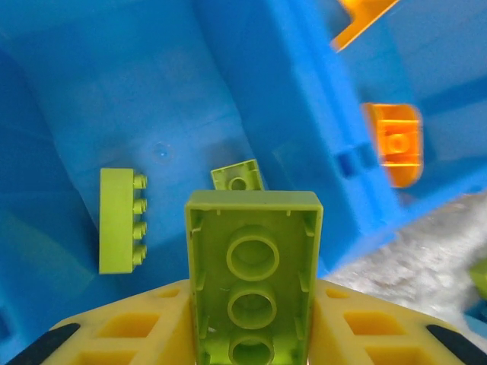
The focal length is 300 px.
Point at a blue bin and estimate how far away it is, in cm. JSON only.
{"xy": [175, 90], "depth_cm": 21.8}
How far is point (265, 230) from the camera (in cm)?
7.5
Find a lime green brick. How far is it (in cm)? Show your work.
Position in the image: (254, 239)
Edge pixels: (190, 277), (315, 277)
Size in the image = 315 - 190 = 125 px
Physical size ≈ 3.1 cm
Depth = focal length · physical size / size in the image = 300 · 3.1 / 125 = 7.4 cm
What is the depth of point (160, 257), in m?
0.215
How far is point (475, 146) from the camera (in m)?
0.225
